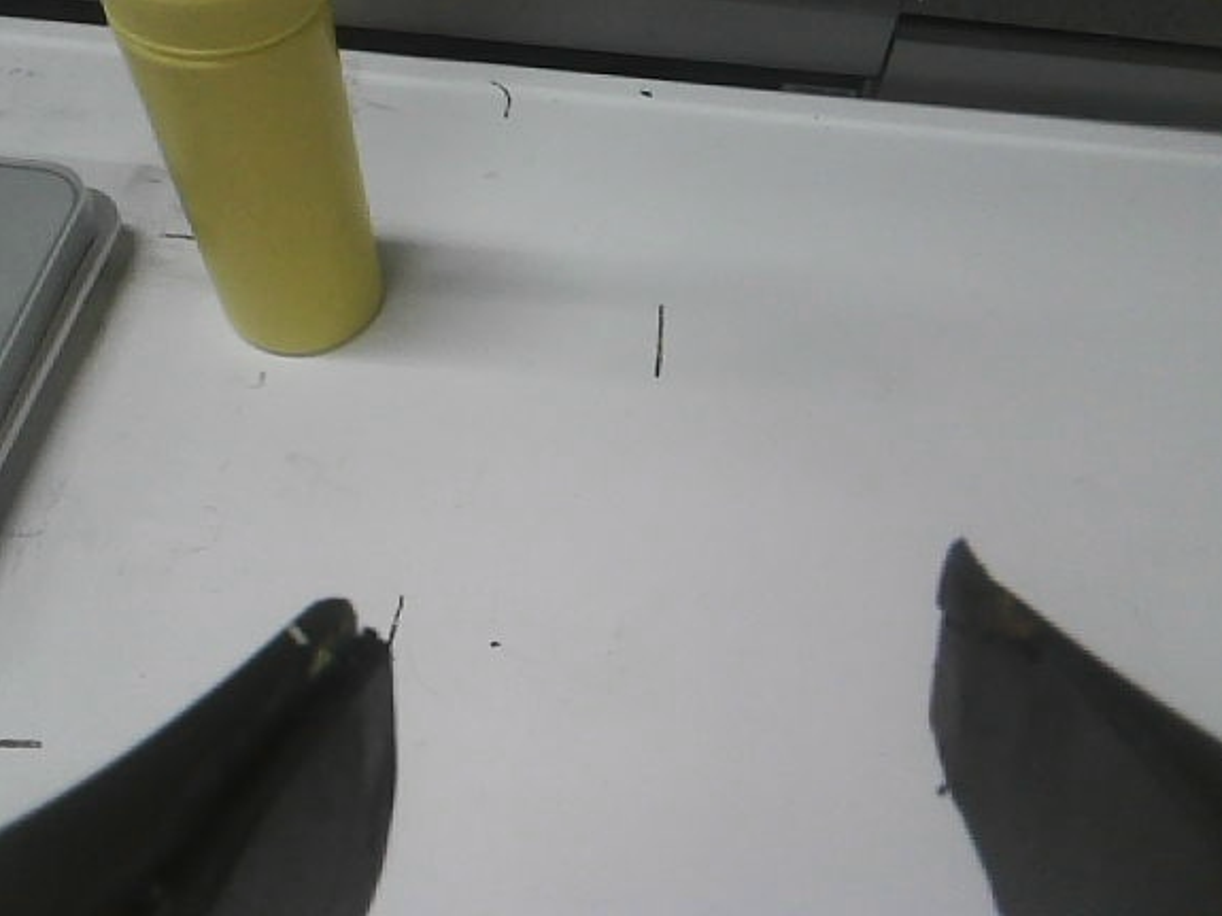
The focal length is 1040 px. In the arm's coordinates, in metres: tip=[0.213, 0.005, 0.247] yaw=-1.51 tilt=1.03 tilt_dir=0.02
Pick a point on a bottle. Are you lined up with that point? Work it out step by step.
Bottle: pixel (249, 139)
Going straight down, the gripper lands: below the image
Offset right in the image ~ -0.115 m
Offset up in the image ~ 0.209 m
Image right, in the arm's axes = (cos(yaw), sin(yaw)) = (cos(-1.51), sin(-1.51)) = (0.061, -0.998)
Image up, in the arm's axes = (-sin(yaw), cos(yaw)) = (0.998, 0.061)
Move = offset right * image right + offset up * image up = -0.115 * (0.061, -0.998) + 0.209 * (0.998, 0.061) = (0.202, 0.128) m
New position = tip + move = (0.213, 0.005) + (0.202, 0.128) = (0.415, 0.133) m
Length of the move = sqrt(0.202**2 + 0.128**2) = 0.239 m
Lined up (within 0.02 m)? 0.239 >= 0.02, so no
